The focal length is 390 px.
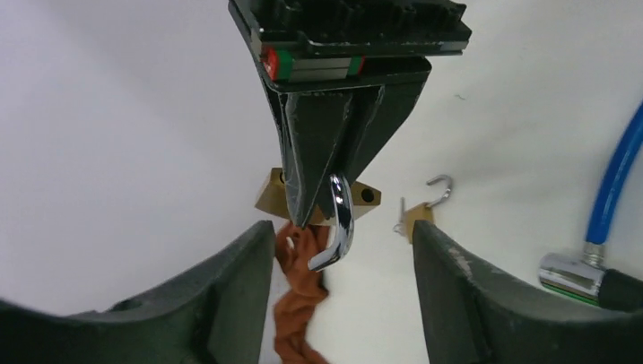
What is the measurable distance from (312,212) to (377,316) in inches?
12.55

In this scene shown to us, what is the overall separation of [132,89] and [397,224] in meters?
0.493

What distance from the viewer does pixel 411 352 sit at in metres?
0.386

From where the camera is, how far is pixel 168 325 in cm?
6.2

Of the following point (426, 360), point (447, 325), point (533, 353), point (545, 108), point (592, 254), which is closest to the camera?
point (533, 353)

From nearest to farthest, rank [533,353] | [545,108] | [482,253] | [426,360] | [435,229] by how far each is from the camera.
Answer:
[533,353]
[435,229]
[545,108]
[482,253]
[426,360]

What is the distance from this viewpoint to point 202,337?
2.99 inches

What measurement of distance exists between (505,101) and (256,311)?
0.293 m

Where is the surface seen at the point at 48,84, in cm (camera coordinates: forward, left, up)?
(61.1, 41.1, 14.7)

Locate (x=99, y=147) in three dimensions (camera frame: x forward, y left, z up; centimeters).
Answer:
(63.0, 34.7, 5.4)

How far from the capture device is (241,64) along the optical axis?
728mm

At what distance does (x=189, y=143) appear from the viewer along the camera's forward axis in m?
0.683

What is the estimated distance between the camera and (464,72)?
375mm

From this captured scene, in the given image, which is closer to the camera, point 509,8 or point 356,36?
point 356,36

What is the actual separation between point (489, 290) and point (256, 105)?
692 millimetres

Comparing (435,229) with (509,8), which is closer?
(435,229)

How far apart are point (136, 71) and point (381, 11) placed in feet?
2.102

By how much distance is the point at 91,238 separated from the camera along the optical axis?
2.025 ft

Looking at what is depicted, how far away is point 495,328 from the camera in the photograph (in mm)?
65

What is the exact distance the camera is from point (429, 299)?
0.383 ft

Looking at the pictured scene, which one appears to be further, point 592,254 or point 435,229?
point 592,254

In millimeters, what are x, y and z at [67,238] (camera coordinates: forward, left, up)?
(606, 379, -85)

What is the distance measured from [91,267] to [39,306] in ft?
0.261
